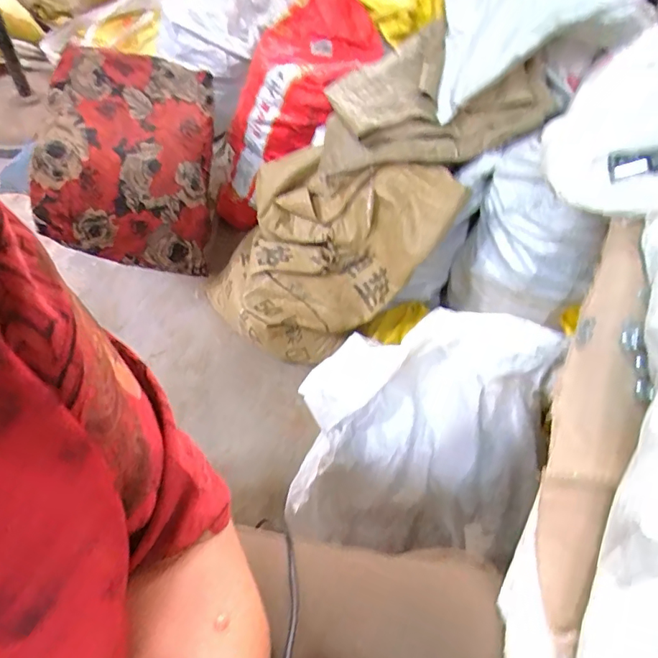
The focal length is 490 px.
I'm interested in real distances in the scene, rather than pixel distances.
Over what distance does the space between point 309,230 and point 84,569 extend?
0.73 metres

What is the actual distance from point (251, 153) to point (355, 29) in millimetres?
305

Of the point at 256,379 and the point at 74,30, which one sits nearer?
the point at 256,379

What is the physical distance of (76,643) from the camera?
182mm

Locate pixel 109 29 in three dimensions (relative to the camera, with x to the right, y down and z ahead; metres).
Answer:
(-0.717, -0.980, 1.588)

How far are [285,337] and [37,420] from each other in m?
0.72

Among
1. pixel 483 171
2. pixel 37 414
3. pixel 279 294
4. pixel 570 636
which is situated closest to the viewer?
pixel 37 414

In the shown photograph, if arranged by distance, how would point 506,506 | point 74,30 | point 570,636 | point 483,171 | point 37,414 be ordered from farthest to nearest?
1. point 74,30
2. point 483,171
3. point 506,506
4. point 570,636
5. point 37,414

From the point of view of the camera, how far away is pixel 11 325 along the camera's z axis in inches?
6.77

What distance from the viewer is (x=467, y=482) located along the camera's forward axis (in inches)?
22.82

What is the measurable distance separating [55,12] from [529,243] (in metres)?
1.67

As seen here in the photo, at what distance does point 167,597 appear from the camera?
0.27 meters

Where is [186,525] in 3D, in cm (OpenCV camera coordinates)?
(-8.3, 11.4, 28.3)

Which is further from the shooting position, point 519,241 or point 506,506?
point 519,241

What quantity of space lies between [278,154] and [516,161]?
47.2cm

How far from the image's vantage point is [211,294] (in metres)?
1.03

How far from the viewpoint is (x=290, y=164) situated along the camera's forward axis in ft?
2.73

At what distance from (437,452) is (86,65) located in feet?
2.97

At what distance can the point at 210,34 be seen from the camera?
3.681 feet

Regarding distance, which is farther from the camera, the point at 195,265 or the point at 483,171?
the point at 195,265

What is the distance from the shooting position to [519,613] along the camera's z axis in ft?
0.96

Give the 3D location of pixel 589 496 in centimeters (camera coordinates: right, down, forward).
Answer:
(16.9, 10.8, 31.8)

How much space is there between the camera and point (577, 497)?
32.1cm
